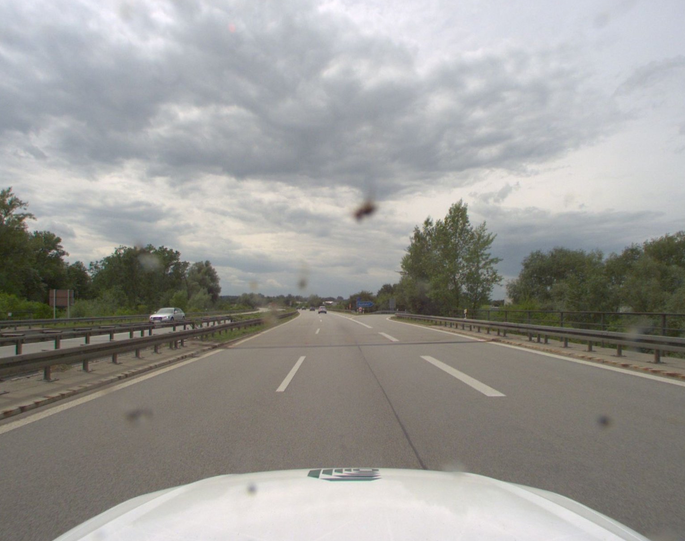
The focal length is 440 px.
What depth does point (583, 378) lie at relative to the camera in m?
8.48

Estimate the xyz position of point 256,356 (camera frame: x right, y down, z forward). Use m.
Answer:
(-2.92, 2.89, 14.52)

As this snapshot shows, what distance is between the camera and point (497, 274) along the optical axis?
39.7 metres

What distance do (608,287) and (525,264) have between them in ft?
53.3

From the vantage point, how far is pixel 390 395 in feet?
24.3

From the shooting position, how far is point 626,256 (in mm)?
57668

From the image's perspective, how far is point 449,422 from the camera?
18.2 feet

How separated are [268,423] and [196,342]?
1384 centimetres

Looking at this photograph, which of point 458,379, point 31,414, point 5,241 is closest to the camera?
point 31,414

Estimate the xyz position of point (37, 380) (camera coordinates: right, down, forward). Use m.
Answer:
(-6.15, 2.20, 8.56)

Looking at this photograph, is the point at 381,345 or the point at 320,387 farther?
the point at 381,345

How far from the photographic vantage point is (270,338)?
2288cm

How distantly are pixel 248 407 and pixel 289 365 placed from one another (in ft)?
16.9

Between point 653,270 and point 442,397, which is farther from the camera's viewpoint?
point 653,270

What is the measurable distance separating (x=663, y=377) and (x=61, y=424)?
34.3 ft

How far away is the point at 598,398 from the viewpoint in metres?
6.72

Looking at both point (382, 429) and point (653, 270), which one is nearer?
point (382, 429)

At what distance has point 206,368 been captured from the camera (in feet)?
38.3

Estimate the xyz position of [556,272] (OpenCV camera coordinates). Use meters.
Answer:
(32.59, 0.43, 66.93)

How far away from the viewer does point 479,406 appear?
6.47m

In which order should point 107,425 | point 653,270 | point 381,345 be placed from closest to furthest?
point 107,425
point 381,345
point 653,270

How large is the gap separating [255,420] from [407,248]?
43434mm

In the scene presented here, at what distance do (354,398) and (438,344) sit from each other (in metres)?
10.2
